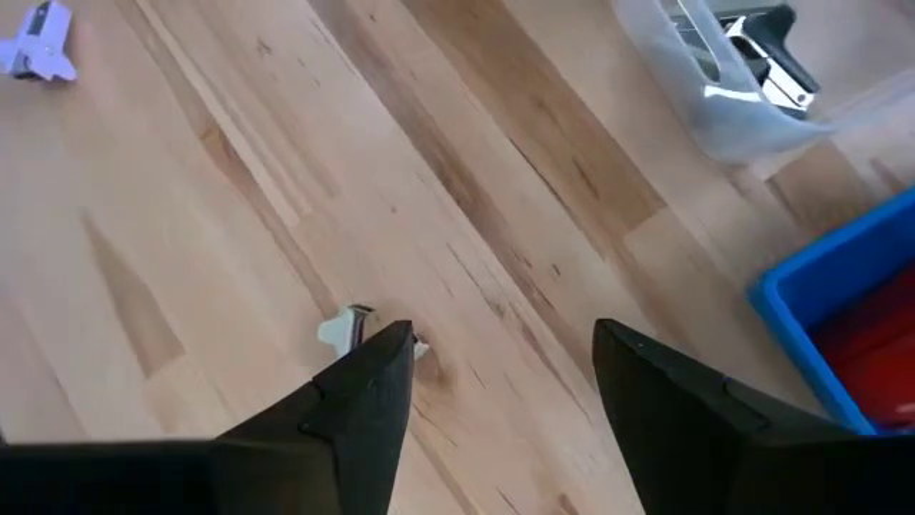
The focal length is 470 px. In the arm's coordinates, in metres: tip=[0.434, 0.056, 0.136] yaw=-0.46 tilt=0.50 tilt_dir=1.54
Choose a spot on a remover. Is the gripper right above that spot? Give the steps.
Remover: pixel (346, 329)
Going straight down, the gripper lands at: (546, 315)
Gap right in the picture ≈ -0.098 m
Gap up in the picture ≈ -0.007 m
Picture right, in the arm's axes = (cos(yaw), sin(yaw)) = (cos(-0.46), sin(-0.46)) = (0.896, -0.444)
Picture up, in the arm's axes = (-sin(yaw), cos(yaw)) = (0.444, 0.896)
Move = gap right × picture right + gap up × picture up = -0.098 × (0.896, -0.444) + (-0.007) × (0.444, 0.896) = (-0.091, 0.037) m
Target = tip + move = (0.434, 0.056) + (-0.091, 0.037) = (0.343, 0.093) m
Length of the move = √((-0.091)² + 0.037²) = 0.098 m
Lined up (within 0.02 m)? 0.098 ≥ 0.02, so no
